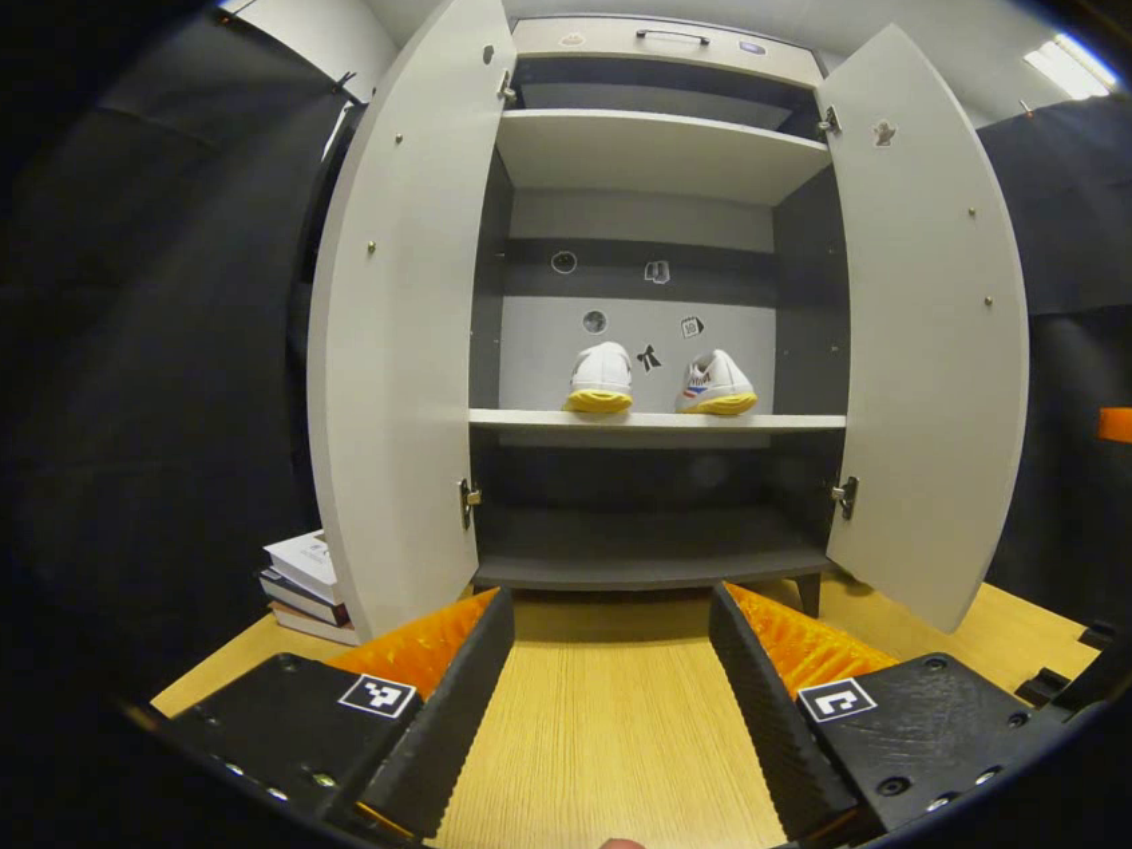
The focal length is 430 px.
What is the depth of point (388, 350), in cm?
25.5
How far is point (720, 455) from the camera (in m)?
0.702
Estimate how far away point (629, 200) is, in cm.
65.4
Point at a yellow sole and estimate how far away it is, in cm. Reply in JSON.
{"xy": [588, 399], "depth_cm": 41.6}
